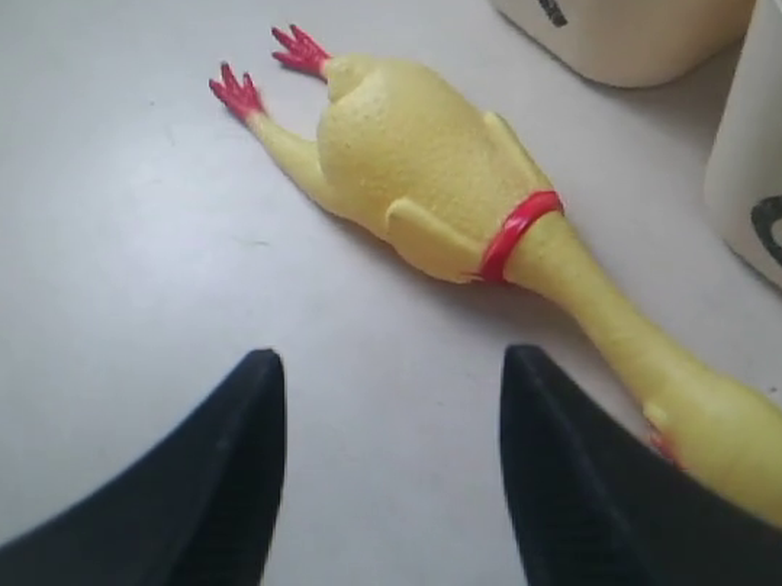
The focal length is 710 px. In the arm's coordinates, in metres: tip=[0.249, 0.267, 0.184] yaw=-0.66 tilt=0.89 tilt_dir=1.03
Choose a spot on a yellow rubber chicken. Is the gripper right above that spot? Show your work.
Yellow rubber chicken: pixel (425, 168)
Where the gripper would land: (450, 531)
Offset right in the picture ≈ -0.003 m
Offset up in the picture ≈ 0.142 m
Picture right, in the arm's axes = (cos(yaw), sin(yaw)) = (cos(-0.66), sin(-0.66)) = (0.790, -0.613)
Picture up, in the arm's axes = (-sin(yaw), cos(yaw)) = (0.613, 0.790)
Move = offset right * picture right + offset up * picture up = -0.003 * (0.790, -0.613) + 0.142 * (0.613, 0.790) = (0.085, 0.114) m
Target = tip + move = (0.249, 0.267) + (0.085, 0.114) = (0.334, 0.381) m
Length of the move = sqrt(0.085^2 + 0.114^2) = 0.142 m
Lined up (within 0.02 m)? 0.142 >= 0.02, so no
